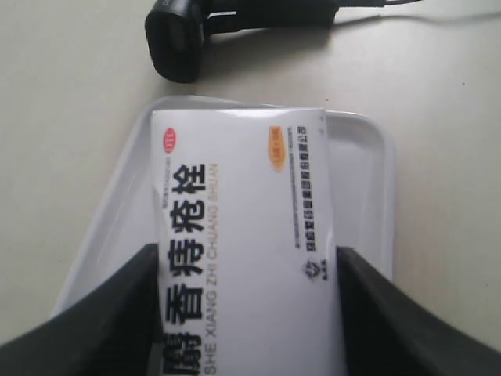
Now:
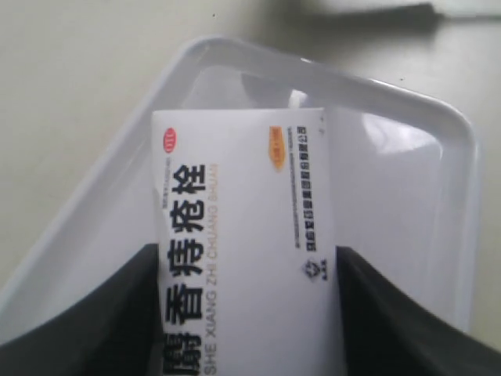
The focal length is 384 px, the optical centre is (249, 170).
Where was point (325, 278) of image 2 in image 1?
moved
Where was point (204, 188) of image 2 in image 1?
moved
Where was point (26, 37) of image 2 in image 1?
[17, 134]
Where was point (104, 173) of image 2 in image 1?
[98, 234]
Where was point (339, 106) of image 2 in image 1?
hidden
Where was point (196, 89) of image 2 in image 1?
hidden
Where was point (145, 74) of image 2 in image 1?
[117, 143]
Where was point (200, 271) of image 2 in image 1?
moved
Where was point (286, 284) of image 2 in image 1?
moved
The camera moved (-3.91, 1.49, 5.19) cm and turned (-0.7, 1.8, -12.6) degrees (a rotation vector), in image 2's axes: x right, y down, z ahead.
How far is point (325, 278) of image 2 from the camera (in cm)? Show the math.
Same point in image 1: it moved, so can't triangulate
Estimated depth ≈ 10.1 cm
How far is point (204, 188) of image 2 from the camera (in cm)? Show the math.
Same point in image 1: it moved, so can't triangulate
Estimated depth ≈ 10.6 cm
